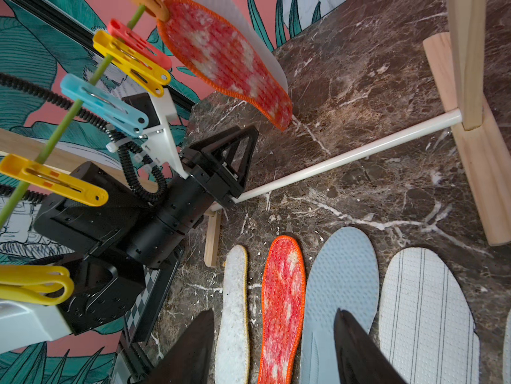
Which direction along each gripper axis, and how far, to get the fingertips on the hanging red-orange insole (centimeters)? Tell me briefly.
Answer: About 5.1 centimeters to the left, 10.6 centimeters up and 22.9 centimeters forward.
